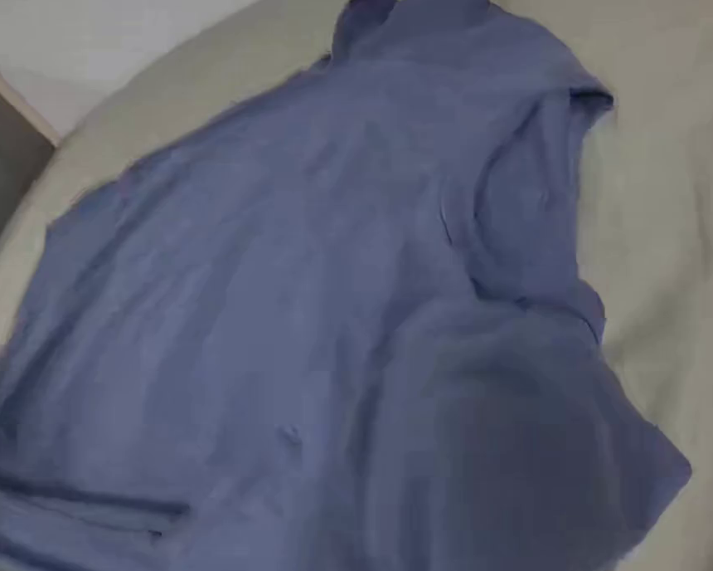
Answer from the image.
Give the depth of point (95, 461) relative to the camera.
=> 27.7 centimeters
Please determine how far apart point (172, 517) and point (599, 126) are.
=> 33.4 centimeters
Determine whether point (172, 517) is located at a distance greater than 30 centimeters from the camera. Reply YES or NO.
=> NO
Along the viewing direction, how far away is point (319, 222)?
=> 29.6 centimeters
